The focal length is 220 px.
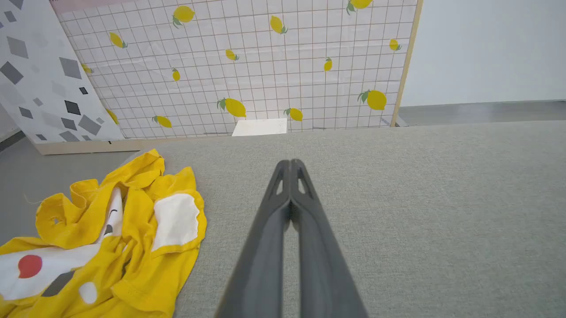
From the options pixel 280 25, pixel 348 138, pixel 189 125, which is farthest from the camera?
pixel 189 125

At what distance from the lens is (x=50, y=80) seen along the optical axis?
0.861m

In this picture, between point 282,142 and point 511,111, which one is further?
point 511,111

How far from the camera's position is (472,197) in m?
0.256

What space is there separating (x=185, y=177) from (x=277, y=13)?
2.184ft

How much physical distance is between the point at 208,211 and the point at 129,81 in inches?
34.47

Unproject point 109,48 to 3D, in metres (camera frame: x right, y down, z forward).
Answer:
(-0.655, -0.389, 0.790)

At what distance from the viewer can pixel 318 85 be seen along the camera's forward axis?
2.836 feet

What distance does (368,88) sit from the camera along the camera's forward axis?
0.863 meters

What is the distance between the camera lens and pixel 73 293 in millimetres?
167

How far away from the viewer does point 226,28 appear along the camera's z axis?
0.750 metres

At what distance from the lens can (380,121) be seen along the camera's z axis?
0.948 metres

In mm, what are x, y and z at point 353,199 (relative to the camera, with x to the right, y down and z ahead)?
(89, 61, 269)

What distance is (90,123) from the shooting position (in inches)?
38.98

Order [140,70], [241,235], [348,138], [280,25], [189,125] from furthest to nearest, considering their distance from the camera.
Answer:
[189,125], [140,70], [280,25], [348,138], [241,235]

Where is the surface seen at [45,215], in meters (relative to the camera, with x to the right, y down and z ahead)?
(-0.266, 0.072, 0.226)

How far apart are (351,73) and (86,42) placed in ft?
3.320

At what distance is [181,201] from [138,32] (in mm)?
815

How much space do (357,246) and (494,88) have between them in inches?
52.64

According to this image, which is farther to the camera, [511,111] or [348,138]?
[511,111]

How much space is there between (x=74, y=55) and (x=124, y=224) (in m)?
0.975

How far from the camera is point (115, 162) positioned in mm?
1030

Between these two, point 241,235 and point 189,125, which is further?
point 189,125
